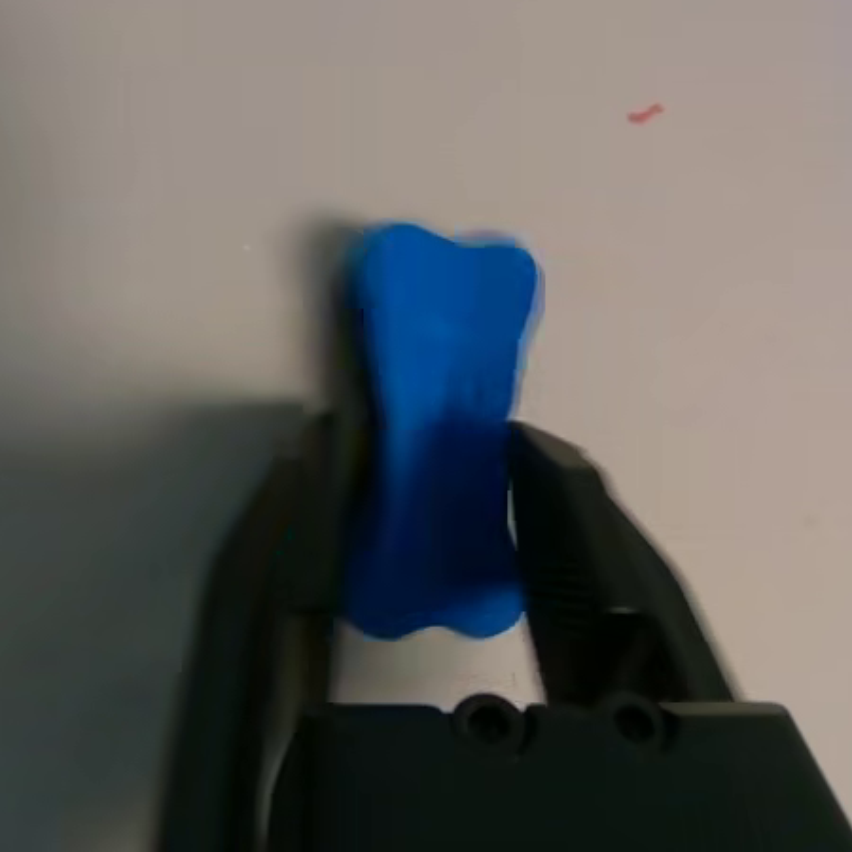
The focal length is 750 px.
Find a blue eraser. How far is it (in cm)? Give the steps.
Location: (440, 421)
Edge pixels: (418, 631), (439, 236)
Size in pixels = √((439 − 418)² + (631 − 236)²) = 396 px
Real size ≈ 7.2 cm
Distance from the camera = focal length × real size / size in pixels = 750 × 7.2 / 396 = 13.6 cm
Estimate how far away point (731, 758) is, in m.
0.064
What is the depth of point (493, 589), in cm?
13.3
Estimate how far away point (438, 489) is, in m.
0.133
